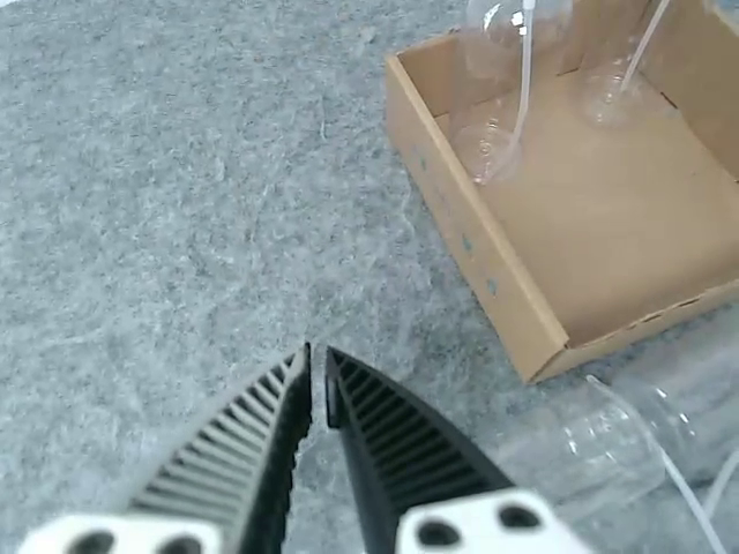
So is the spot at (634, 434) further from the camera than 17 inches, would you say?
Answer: no
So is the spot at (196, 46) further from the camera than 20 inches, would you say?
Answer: no
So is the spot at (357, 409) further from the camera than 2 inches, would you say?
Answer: yes
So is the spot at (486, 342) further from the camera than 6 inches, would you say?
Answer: yes
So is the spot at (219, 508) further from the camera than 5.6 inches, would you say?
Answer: no
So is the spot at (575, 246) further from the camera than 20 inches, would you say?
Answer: no
